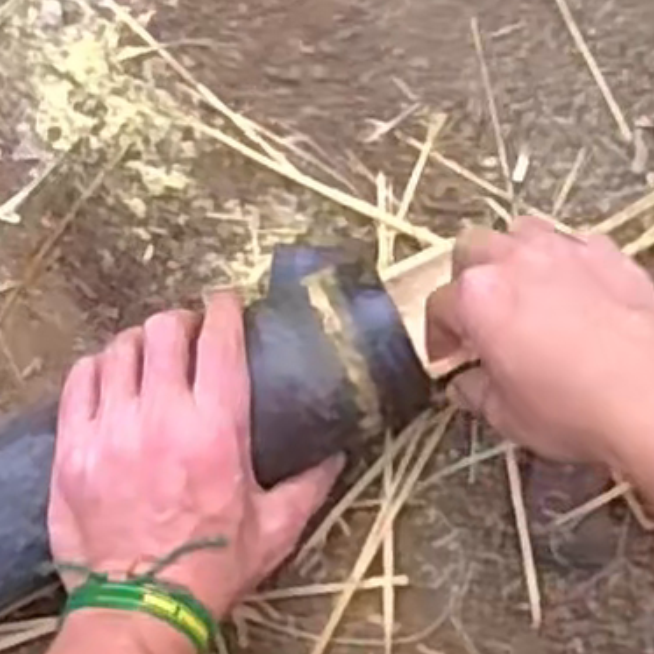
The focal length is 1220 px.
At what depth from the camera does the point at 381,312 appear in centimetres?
54.8

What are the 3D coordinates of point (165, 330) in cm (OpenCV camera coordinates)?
(-7.1, 0.2, 53.2)

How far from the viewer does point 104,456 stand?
51.6 centimetres

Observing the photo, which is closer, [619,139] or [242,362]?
[242,362]

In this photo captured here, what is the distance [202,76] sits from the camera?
2.078 feet

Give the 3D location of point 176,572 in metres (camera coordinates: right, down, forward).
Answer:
(-0.063, 0.101, 0.511)

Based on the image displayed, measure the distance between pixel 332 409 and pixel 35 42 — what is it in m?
0.263

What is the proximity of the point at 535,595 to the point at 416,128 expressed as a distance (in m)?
0.236

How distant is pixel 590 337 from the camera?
45.2 centimetres

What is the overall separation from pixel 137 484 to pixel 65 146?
20.7 cm

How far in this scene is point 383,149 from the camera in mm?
628

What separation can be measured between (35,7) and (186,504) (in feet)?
0.957

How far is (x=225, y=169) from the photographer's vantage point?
24.84 inches

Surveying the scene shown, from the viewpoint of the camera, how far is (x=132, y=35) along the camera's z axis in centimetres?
63.4

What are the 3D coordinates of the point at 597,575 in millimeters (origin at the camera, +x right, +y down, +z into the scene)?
(129, 118, 609)

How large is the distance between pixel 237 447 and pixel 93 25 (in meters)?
0.256

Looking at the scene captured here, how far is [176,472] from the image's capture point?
0.516 metres

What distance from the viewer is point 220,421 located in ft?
1.719

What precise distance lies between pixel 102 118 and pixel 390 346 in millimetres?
207

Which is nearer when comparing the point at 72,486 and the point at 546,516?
the point at 72,486
